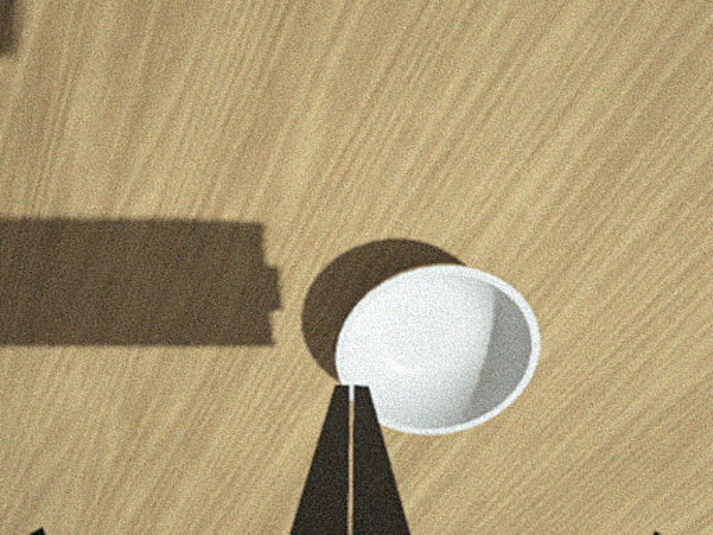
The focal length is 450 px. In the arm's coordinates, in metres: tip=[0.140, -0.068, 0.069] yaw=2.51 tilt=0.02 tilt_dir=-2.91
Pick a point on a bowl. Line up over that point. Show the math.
Bowl: at (439, 349)
Where the gripper would land: (350, 326)
Offset right in the image ≈ 0.039 m
Offset up in the image ≈ -0.025 m
Image right, in the arm's axes = (cos(yaw), sin(yaw)) = (cos(2.51), sin(2.51)) = (-0.807, 0.590)
Image up, in the arm's axes = (-sin(yaw), cos(yaw)) = (-0.590, -0.807)
Move = offset right × image right + offset up × image up = 0.039 × (-0.807, 0.590) + (-0.025) × (-0.590, -0.807) = (-0.017, 0.043) m
Target = tip + move = (0.140, -0.068) + (-0.017, 0.043) = (0.123, -0.025) m
Length of the move = √((-0.017)² + 0.043²) = 0.046 m
Lined up before the move (within 0.02 m)? 0.046 ≥ 0.02, so no
